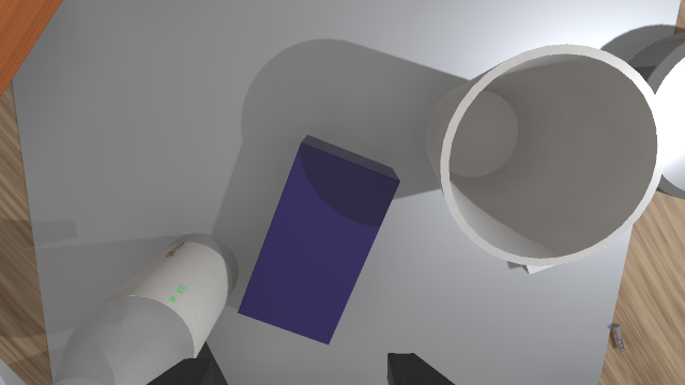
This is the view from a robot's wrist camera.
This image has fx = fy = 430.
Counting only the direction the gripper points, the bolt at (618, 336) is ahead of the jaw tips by 14 cm.
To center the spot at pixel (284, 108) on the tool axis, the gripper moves 2 cm left and 6 cm up.
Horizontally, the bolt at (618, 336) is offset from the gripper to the right.
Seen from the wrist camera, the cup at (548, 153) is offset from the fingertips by 11 cm right.
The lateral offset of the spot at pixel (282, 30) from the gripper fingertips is 2 cm left.
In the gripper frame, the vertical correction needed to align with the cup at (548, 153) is 4 cm up.
